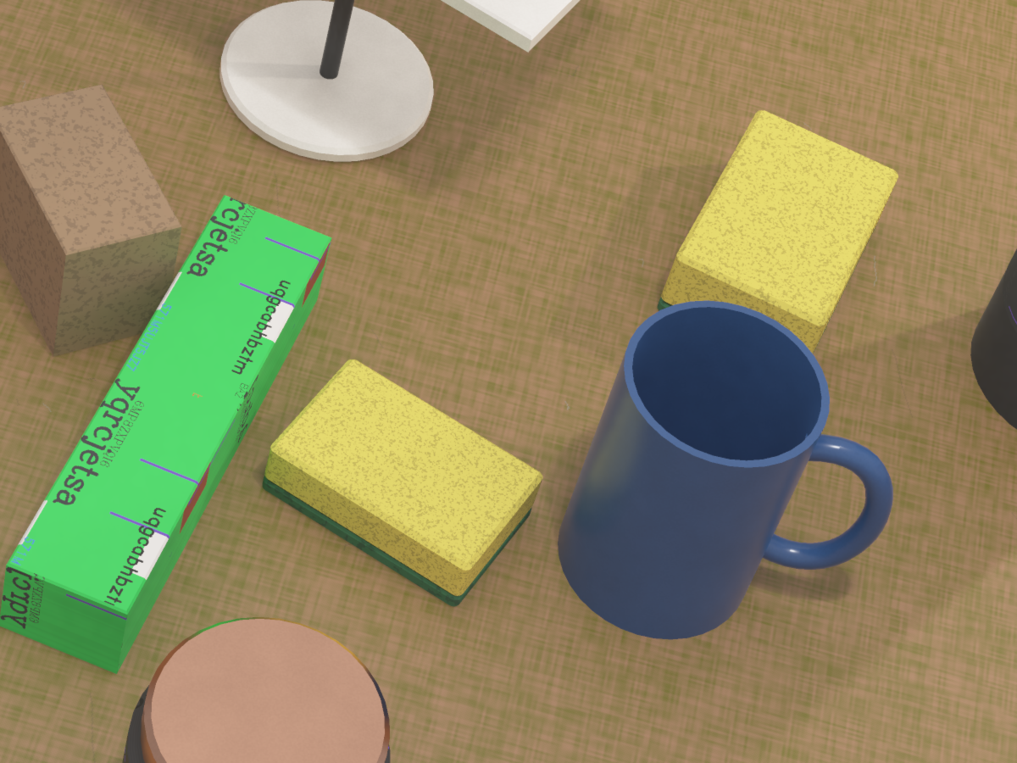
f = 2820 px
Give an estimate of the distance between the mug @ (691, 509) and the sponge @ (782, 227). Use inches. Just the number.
7.8
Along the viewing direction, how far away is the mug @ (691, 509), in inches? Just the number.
38.8
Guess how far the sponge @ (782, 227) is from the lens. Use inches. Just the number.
45.1
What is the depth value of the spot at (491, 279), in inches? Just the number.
45.0
